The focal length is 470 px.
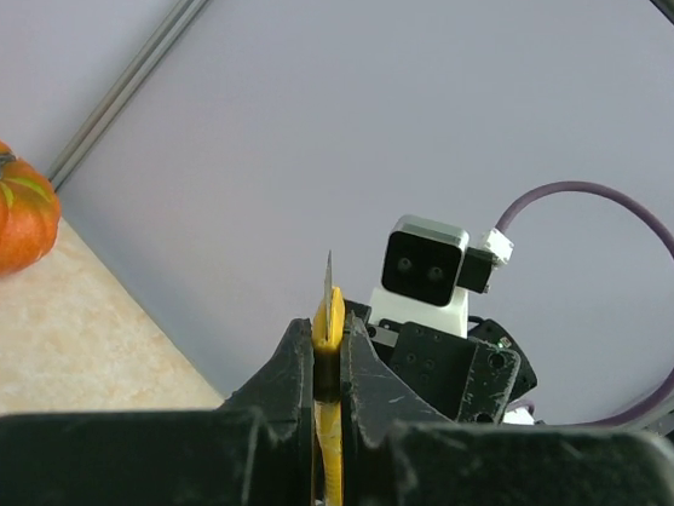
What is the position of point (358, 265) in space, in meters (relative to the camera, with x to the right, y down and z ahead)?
(0.039, 0.023, 0.856)

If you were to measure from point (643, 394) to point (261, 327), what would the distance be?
2.227 feet

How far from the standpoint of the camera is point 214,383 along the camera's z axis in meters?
0.886

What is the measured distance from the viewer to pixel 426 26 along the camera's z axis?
780 mm

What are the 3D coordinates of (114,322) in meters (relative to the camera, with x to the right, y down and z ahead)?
(-0.379, 0.119, 0.790)

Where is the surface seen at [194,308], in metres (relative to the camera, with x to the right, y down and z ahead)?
(-0.285, 0.110, 0.933)

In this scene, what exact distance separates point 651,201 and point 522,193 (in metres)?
0.195

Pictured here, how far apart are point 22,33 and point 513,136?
74.0cm

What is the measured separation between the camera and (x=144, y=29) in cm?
82.5

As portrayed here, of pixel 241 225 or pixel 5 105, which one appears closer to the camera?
pixel 5 105

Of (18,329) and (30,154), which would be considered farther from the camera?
(30,154)

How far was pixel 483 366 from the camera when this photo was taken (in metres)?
0.232

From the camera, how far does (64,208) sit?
95.9 centimetres

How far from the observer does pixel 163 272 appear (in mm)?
935

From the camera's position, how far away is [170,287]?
0.937 meters

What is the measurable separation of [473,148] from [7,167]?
707 millimetres

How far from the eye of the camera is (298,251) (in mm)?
875

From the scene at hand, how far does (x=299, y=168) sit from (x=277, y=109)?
0.111 metres

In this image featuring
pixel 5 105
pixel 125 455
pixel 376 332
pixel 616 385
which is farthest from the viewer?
pixel 616 385

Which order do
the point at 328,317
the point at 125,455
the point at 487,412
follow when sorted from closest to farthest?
the point at 125,455
the point at 328,317
the point at 487,412

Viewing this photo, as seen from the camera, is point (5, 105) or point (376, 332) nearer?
point (376, 332)

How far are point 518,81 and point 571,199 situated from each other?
20.7cm

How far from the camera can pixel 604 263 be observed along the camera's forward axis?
0.775 metres
